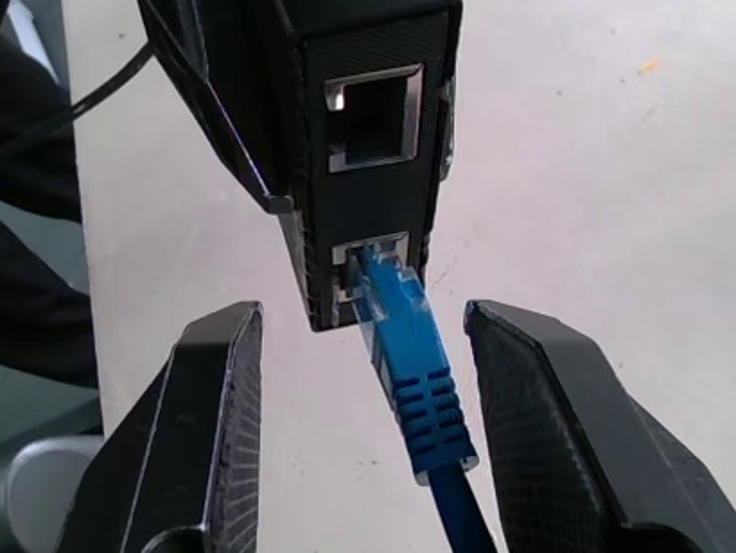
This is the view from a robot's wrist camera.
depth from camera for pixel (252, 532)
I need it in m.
0.080 m

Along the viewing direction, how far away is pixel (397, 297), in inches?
4.1 in

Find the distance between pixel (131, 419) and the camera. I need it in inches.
2.7 in

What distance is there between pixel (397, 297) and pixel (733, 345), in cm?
15.4 cm

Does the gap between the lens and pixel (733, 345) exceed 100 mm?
yes

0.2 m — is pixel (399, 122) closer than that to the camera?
yes

